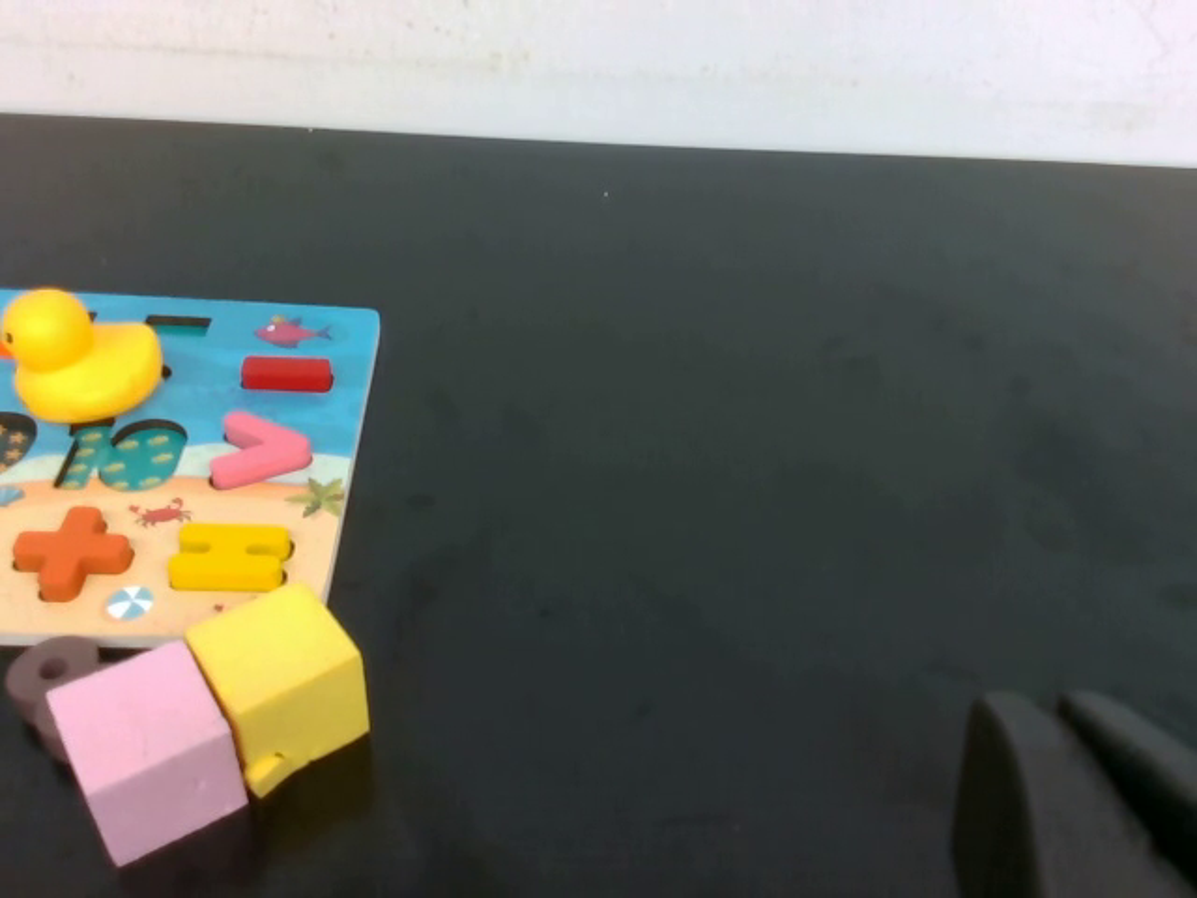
1. From this photo, how wide is the yellow cube at pixel [281, 683]?
3.5 centimeters
2. Estimate the camera's range to the lilac cube at pixel [144, 747].
26.5 centimeters
